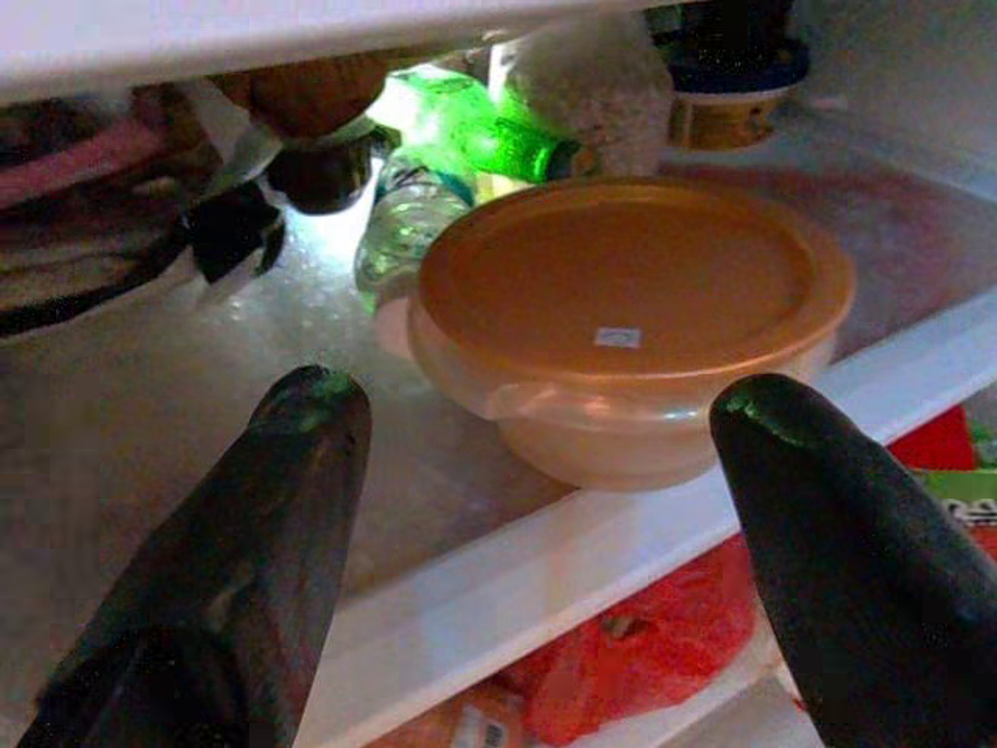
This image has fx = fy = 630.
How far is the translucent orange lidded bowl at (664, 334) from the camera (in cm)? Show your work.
True span ≈ 11.9 cm
Opposite edges: (408, 334), (835, 334)
Span in pixels = 835 − 408 = 427 px
Depth = focal length × true span ÷ span in pixels = 630 × 11.9 ÷ 427 = 17.6 cm
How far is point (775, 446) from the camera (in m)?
0.083
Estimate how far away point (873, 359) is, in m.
0.226
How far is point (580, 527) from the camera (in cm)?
17.6
